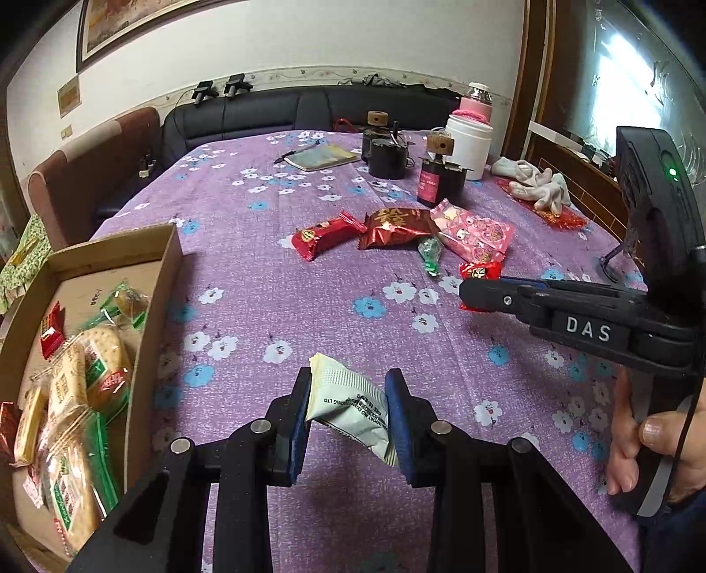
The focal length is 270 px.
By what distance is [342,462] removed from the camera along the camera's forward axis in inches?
4.96

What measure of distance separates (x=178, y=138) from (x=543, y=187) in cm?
162.6

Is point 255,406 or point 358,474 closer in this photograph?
point 358,474

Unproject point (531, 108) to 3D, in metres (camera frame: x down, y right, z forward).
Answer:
(-1.147, 1.070, 0.993)

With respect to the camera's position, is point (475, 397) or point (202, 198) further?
point (202, 198)

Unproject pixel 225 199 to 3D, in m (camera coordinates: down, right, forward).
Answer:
(-0.137, -0.163, 0.313)

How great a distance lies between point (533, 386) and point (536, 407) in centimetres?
1.8

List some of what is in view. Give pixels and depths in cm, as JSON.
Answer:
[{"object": "small red candy", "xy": [480, 269], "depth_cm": 17.0}, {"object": "pale green-white snack packet", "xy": [348, 403], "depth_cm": 9.4}, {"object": "red bar wrapper", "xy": [324, 233], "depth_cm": 23.6}, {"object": "dark red pouch", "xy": [397, 222], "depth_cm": 24.4}, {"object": "purple flowered tabletop", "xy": [273, 282], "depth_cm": 21.4}, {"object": "open cardboard box", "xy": [163, 282], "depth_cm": 17.6}]

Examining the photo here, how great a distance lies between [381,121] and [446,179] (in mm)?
197

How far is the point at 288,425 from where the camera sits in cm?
7.8

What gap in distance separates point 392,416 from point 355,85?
1632 mm

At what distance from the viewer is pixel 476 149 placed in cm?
36.4

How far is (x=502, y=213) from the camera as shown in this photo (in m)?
0.307

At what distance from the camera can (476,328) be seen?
0.192 metres

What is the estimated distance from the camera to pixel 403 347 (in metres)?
0.179

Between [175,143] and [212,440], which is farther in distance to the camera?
[175,143]

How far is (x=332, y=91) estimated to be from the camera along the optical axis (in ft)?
3.599

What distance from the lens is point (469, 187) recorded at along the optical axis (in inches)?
13.19
